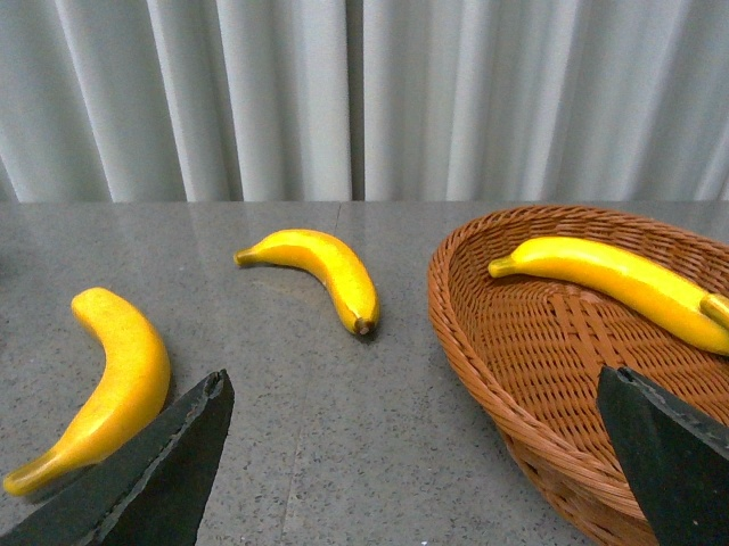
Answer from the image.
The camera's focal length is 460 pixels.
The actual distance between the counter @ [343, 432] and the curtain @ [286, 92] is close to 479 mm.
Of the counter @ [343, 432] and the curtain @ [286, 92], the camera is closer to the counter.
Relative to the camera, pixel [168, 276] sits at a depth of 456 mm.
Looking at pixel [436, 477] and pixel [357, 143], what sits nearer the lens is pixel [436, 477].
The range from the camera to pixel [451, 80] is 583 mm.
Depth comparison of pixel [127, 486] and pixel [524, 513]: the farther is pixel [524, 513].
The direct distance between pixel [149, 261] and pixel [168, 276] works out to 48 mm.
The Euclidean distance from pixel [357, 143] to pixel [524, 513] measures 511 mm.
